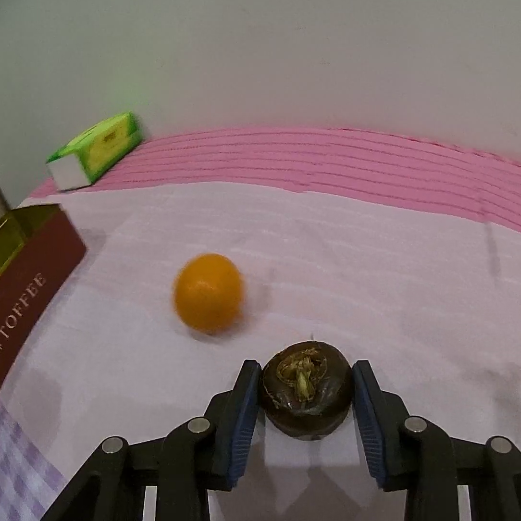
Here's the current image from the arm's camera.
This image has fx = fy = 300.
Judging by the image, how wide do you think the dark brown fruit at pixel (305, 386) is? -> 3.6cm
